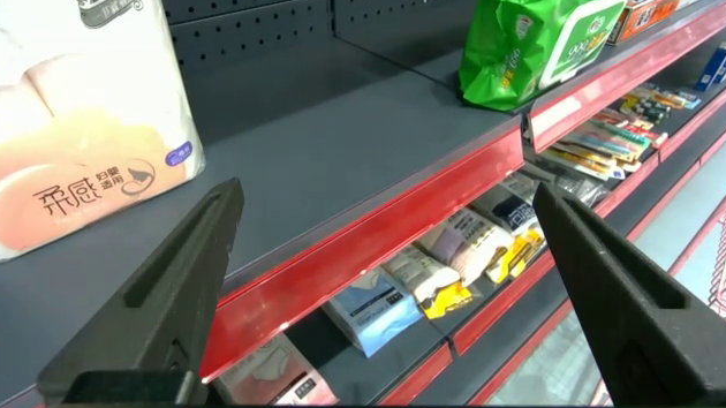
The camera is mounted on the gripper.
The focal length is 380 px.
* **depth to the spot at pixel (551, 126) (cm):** 38.1
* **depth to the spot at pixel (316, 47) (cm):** 50.6
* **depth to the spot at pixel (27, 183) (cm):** 23.1
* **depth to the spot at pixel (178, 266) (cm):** 8.8
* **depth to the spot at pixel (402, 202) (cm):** 28.6
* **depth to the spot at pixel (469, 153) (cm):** 32.3
